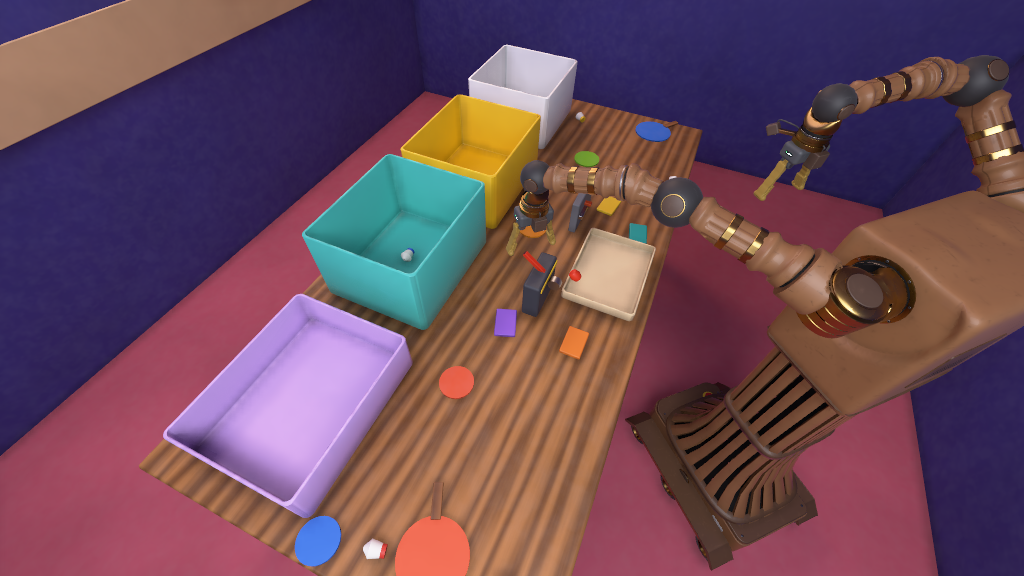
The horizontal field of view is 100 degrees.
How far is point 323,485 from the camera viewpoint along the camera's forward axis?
0.911 m

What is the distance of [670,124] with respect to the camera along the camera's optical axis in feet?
6.217

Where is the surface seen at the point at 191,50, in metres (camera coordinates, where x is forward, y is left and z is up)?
(1.752, 1.308, 0.970)

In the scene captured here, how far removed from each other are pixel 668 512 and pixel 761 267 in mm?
1231

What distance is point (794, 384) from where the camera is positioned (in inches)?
41.43

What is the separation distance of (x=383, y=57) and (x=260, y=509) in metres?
2.880

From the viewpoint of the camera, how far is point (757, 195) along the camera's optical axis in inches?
39.28

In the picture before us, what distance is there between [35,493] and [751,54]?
3.844 m

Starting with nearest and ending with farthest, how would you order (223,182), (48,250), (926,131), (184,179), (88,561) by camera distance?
(88,561)
(48,250)
(184,179)
(223,182)
(926,131)

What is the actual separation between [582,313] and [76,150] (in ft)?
6.318

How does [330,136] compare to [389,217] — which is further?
[330,136]

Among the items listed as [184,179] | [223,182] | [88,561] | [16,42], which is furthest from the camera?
[223,182]

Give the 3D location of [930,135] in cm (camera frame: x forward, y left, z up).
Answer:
(235.6, -229.7, 83.7)

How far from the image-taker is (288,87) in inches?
91.14

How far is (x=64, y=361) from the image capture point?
5.806 ft

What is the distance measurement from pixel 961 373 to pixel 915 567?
30.17 inches

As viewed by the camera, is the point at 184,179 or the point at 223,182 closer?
the point at 184,179

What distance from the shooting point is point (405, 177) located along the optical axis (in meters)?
1.364

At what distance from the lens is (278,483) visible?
0.944 metres

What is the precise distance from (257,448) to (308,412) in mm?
126

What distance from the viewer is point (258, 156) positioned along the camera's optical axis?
7.502ft

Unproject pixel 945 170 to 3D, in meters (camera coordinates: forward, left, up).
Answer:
(2.250, -2.273, 0.616)

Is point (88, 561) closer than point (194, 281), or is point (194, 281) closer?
point (88, 561)
